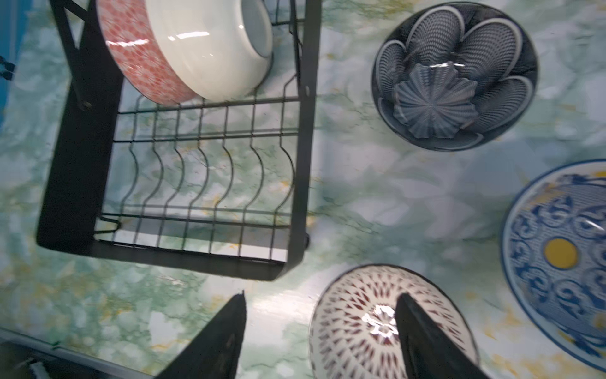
Q: wrist cam: the cream-white bowl near (x=210, y=49) above or below the jaws' center line, how far
A: 104 mm up.
Q: wrist cam: the black-and-white patterned bowl near (x=441, y=95) above or below the jaws' center line, how far
A: 70 mm up.
Q: wrist cam: the dark navy bowl near (x=452, y=75) above or below the jaws' center line, how far
A: 85 mm up.
Q: does the blue-yellow patterned bowl near (x=557, y=253) fall within 400 mm of gripper tips
A: Yes.
Q: gripper pushed 93 mm where it points... still short of the cream-white bowl near (x=210, y=49)?
A: Yes.
Q: What lateral offset do the fingertips have to make up to be aligned with the dark navy bowl near (x=452, y=75)?
A: 124 mm to the right.
